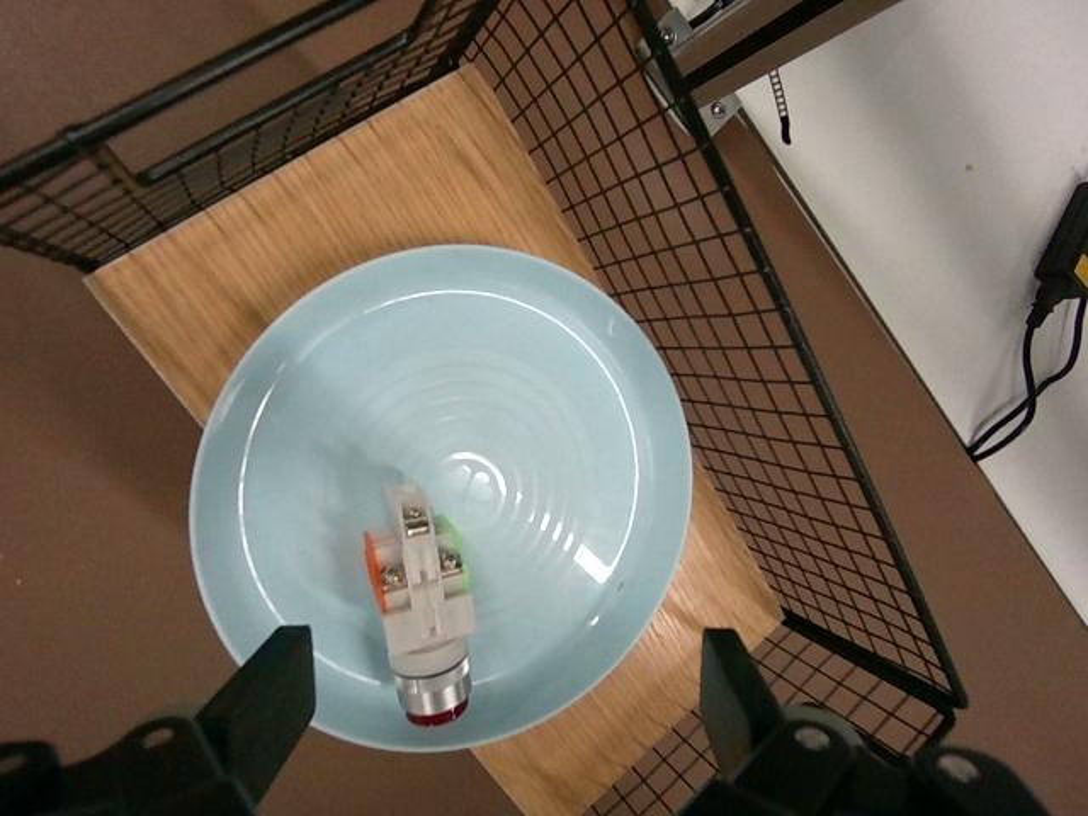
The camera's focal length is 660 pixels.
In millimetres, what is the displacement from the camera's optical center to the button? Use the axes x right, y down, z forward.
[-41, 56, 213]
